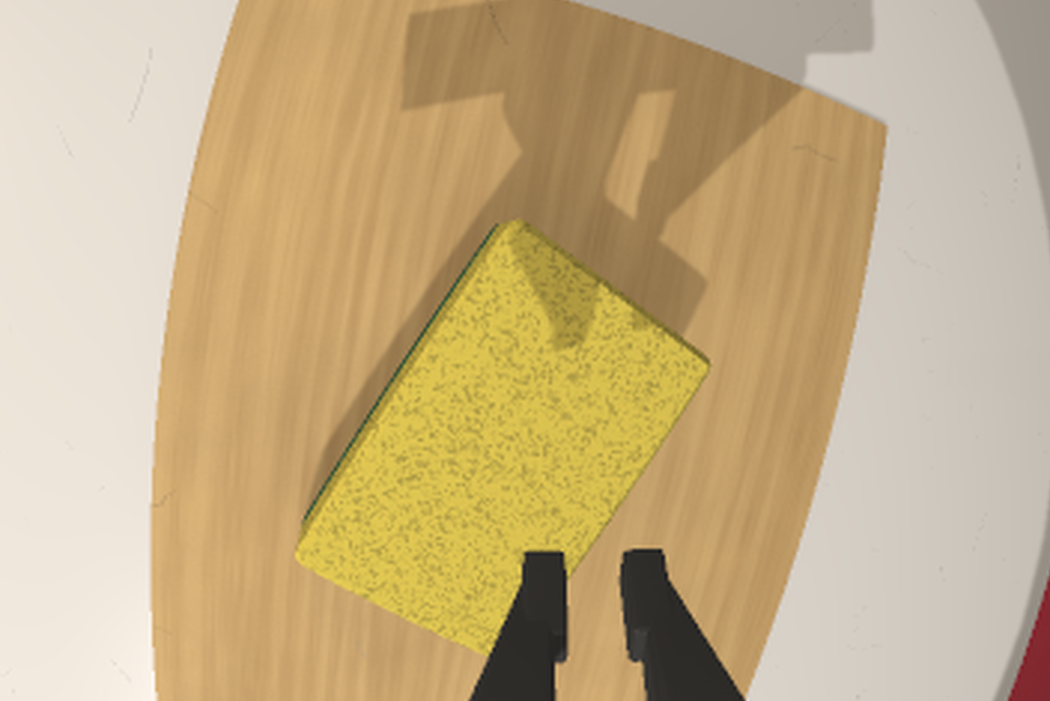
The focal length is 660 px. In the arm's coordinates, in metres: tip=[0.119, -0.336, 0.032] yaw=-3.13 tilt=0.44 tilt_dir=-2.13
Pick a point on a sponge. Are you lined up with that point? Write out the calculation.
Sponge: at (499, 439)
Where the gripper would land: (534, 485)
Gap right in the picture ≈ -0.009 m
Gap up in the picture ≈ 0.012 m
Picture right, in the arm's axes = (cos(yaw), sin(yaw)) = (cos(-3.13), sin(-3.13)) = (-1.000, -0.012)
Picture up, in the arm's axes = (-sin(yaw), cos(yaw)) = (0.012, -1.000)
Move = gap right · picture right + gap up · picture up = -0.009 · (-1.000, -0.012) + 0.012 · (0.012, -1.000) = (0.009, -0.012) m
New position = tip + move = (0.119, -0.336) + (0.009, -0.012) = (0.128, -0.348) m
Distance to move = √(0.009² + (-0.012)²) = 0.015 m
Lined up (within 0.02 m)? 0.015 < 0.02, so yes
